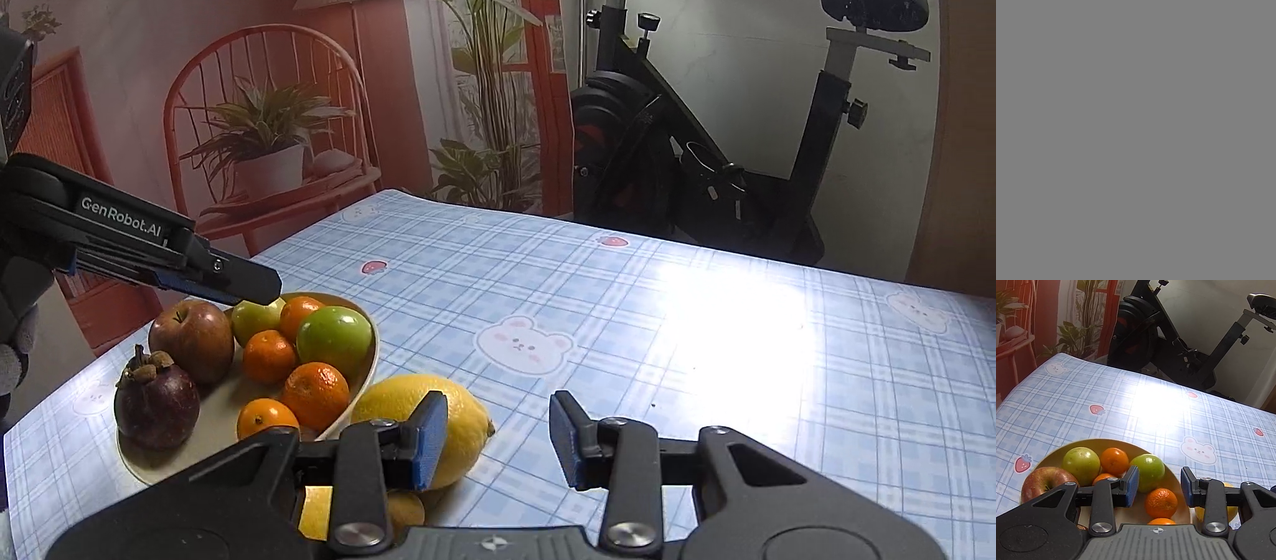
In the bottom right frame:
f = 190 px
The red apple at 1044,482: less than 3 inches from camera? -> No.
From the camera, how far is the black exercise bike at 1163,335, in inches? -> 41.4 inches.
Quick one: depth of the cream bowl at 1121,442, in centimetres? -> 25.5 centimetres.
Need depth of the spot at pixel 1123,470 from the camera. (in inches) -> 8.6 inches.
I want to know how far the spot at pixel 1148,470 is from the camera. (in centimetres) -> 21.1 centimetres.
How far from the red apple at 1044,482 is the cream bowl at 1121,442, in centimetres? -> 12.0 centimetres.
